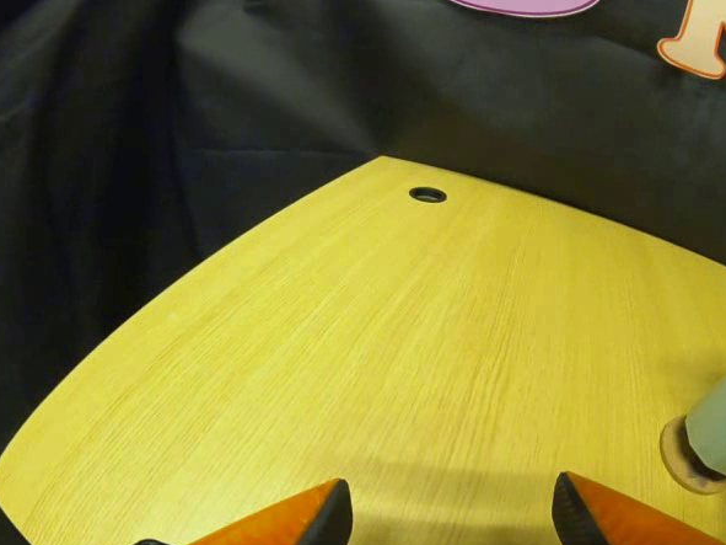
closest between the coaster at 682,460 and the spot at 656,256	the coaster at 682,460
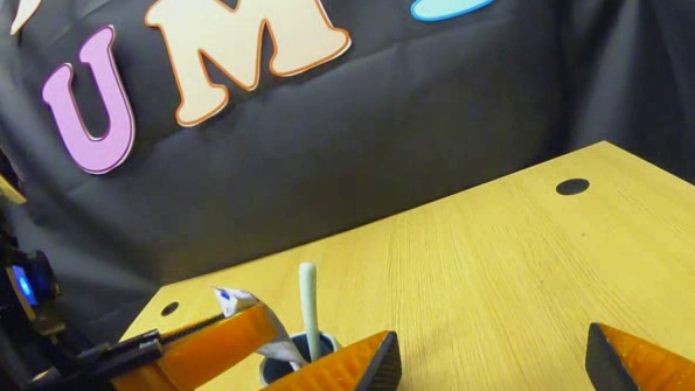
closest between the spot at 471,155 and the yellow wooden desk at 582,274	the yellow wooden desk at 582,274
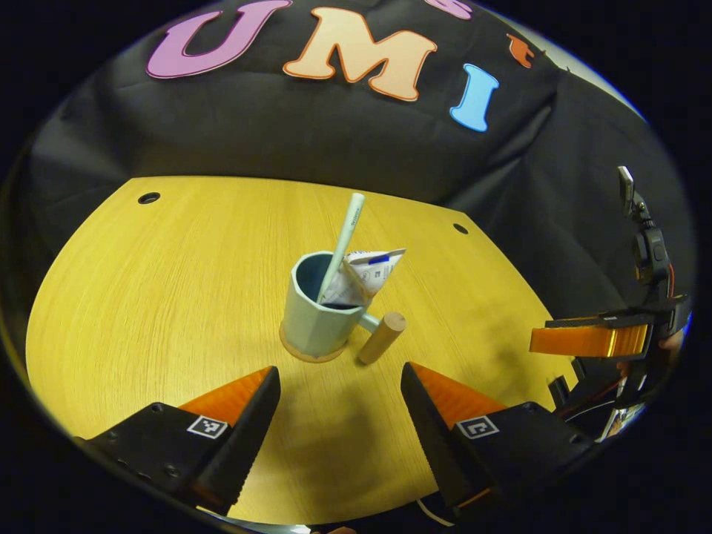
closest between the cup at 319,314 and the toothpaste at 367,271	the toothpaste
